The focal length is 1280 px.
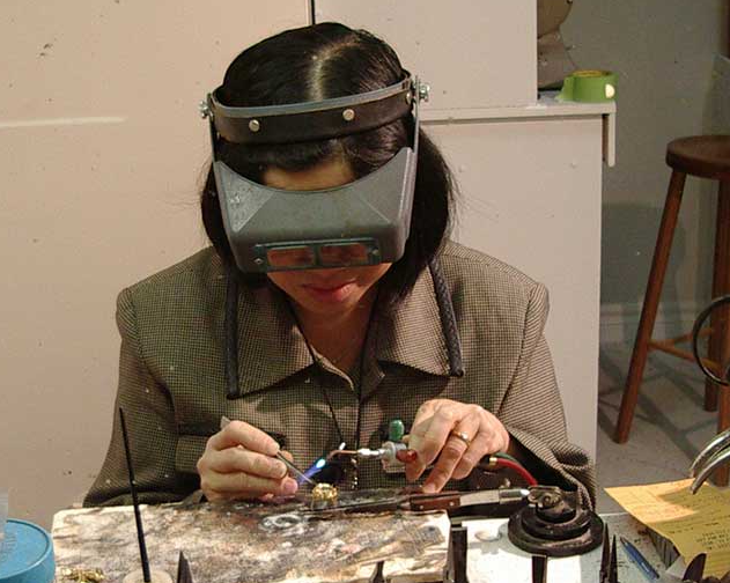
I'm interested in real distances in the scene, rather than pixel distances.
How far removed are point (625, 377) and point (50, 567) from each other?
3122mm

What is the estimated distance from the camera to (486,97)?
8.24ft

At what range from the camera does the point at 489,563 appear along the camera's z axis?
124 cm

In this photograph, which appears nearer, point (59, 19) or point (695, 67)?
point (59, 19)

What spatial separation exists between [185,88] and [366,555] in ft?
4.19

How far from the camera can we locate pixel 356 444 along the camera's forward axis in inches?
66.1

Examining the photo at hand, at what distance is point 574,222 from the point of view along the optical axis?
2591mm

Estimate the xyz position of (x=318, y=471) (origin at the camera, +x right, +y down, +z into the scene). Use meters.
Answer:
(-0.05, 0.21, 1.47)

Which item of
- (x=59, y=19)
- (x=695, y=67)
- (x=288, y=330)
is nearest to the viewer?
(x=288, y=330)

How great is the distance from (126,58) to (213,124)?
108 cm

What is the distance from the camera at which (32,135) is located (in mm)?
2302

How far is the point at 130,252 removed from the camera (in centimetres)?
240

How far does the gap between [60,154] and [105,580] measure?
126 cm

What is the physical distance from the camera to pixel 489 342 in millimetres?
1741

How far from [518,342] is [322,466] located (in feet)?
1.41

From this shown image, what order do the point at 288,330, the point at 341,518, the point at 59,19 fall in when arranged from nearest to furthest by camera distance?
the point at 341,518, the point at 288,330, the point at 59,19

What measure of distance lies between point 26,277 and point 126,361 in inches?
29.5

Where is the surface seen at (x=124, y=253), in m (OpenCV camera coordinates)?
(-0.45, -0.07, 2.40)

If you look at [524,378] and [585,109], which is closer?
[524,378]

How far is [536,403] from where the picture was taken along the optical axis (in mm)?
1733

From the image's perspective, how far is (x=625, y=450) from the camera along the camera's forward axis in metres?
3.46

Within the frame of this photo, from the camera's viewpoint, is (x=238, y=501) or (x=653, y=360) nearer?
(x=238, y=501)

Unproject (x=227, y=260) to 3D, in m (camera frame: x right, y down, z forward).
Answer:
(-0.18, -0.04, 1.68)
